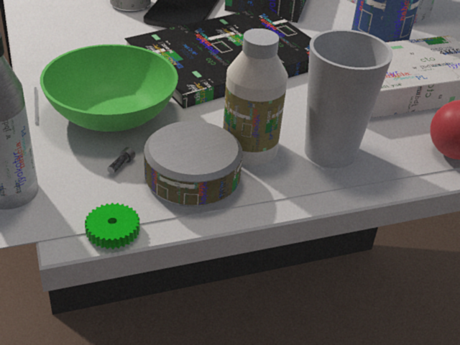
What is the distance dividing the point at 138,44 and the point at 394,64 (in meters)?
0.284

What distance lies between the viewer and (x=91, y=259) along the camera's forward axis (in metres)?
0.497

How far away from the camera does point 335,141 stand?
0.578m

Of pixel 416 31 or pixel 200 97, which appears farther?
pixel 416 31

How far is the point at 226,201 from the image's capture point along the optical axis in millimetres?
555

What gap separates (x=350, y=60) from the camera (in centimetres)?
59.0

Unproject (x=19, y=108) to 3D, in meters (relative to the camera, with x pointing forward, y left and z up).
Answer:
(0.487, 0.159, 0.048)

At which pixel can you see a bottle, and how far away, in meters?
[256, 97], 0.550 meters

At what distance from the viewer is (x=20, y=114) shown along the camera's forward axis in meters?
0.490

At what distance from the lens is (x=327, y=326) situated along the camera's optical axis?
1568mm

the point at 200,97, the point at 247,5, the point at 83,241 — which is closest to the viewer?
the point at 83,241

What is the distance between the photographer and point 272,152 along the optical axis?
0.598 metres

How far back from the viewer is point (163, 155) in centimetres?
54.2

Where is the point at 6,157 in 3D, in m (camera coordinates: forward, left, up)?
(0.498, 0.173, 0.011)

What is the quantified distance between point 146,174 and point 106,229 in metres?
0.069

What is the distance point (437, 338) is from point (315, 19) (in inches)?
39.87

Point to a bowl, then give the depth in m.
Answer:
(109, 85), 0.672 m

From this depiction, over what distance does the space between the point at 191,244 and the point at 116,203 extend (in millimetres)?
71
